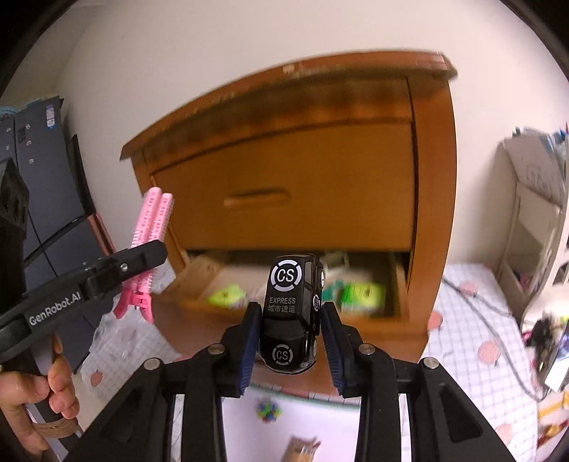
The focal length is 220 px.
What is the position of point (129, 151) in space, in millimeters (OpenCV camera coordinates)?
(-269, -169, 270)

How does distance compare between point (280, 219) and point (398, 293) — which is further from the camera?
point (280, 219)

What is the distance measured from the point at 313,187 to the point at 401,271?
6.20 inches

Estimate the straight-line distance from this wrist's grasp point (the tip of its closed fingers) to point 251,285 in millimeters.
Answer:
288

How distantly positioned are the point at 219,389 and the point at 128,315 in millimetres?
796

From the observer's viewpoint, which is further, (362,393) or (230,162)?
(230,162)

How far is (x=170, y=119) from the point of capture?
0.218 m

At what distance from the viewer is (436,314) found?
0.441m

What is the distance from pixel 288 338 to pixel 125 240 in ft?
5.118

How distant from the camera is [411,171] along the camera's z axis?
0.194 meters

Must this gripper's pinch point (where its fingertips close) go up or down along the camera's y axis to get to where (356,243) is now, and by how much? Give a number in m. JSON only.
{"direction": "up", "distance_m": 0.045}

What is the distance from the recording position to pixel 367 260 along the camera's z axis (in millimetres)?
402

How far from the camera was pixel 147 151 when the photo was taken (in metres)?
0.280

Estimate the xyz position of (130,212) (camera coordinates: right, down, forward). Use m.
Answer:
(-0.906, -0.220, 1.006)

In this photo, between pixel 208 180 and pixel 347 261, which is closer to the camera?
pixel 208 180

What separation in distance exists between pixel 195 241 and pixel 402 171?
33.0cm

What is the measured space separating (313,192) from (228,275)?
283 mm

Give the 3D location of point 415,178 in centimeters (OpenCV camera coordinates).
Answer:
(13.6, -7.6, 19.5)

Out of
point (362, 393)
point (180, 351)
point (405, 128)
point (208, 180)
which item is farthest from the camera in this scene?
point (180, 351)

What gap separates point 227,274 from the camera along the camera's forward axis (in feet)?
1.493

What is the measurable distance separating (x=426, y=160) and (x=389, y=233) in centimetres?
9.8

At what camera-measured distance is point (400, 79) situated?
0.144m

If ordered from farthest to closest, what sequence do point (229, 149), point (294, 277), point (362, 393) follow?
point (229, 149) > point (294, 277) > point (362, 393)

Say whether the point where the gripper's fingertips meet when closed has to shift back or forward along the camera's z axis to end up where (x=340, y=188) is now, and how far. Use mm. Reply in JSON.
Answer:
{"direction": "forward", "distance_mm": 104}

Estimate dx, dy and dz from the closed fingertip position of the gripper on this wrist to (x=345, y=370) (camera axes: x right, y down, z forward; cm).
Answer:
(2.0, 0.8, -6.0)

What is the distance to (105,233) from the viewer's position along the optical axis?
1263 mm

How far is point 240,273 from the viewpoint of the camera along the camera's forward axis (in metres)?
0.449
